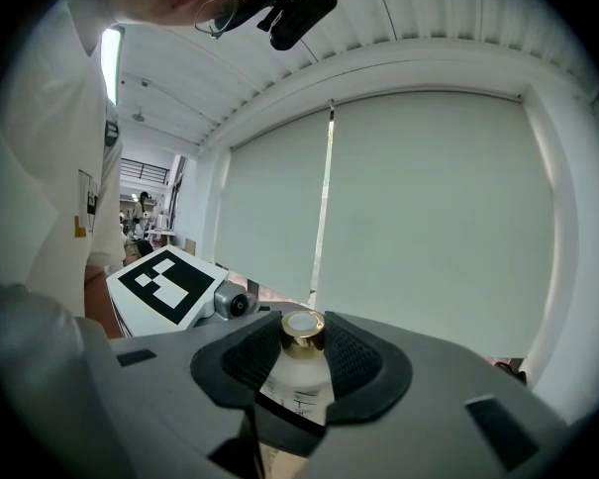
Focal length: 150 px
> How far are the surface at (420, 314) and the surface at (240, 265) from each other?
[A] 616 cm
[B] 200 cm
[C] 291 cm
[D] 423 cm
[B] 200 cm
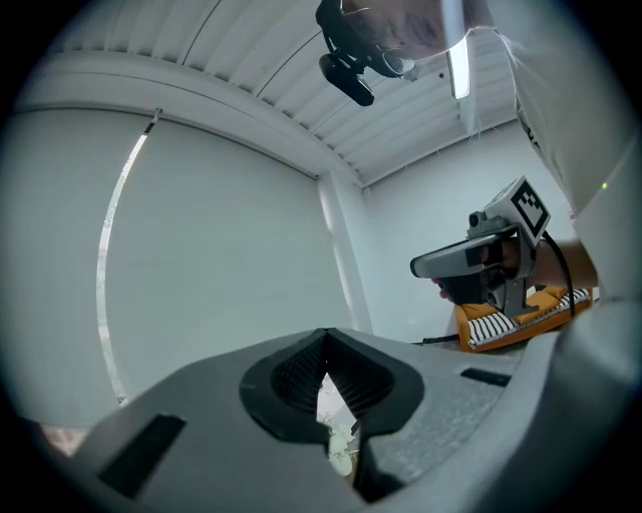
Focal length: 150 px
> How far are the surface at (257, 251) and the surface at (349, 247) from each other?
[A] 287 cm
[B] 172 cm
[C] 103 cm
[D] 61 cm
[C] 103 cm
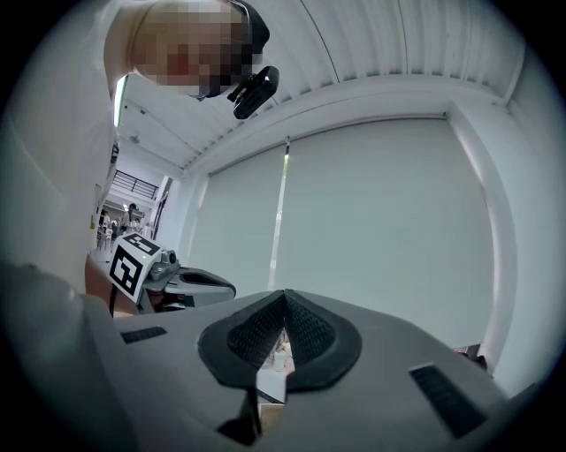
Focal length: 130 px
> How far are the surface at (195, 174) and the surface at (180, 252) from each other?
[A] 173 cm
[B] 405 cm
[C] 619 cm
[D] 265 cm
[A] 173 cm
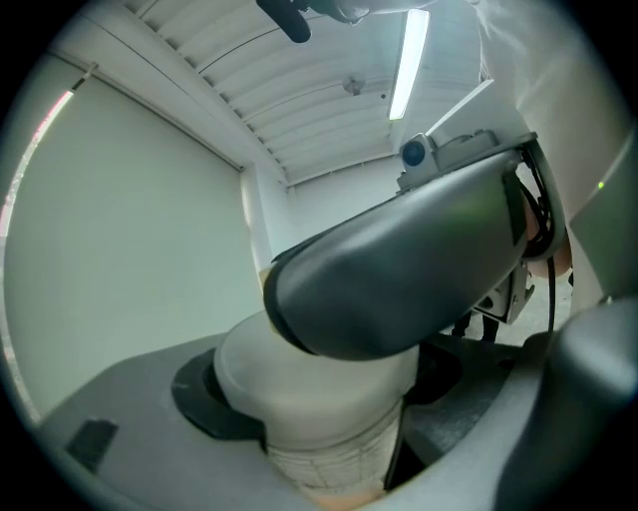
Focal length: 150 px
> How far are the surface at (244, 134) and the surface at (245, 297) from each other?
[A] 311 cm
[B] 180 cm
[B] 180 cm
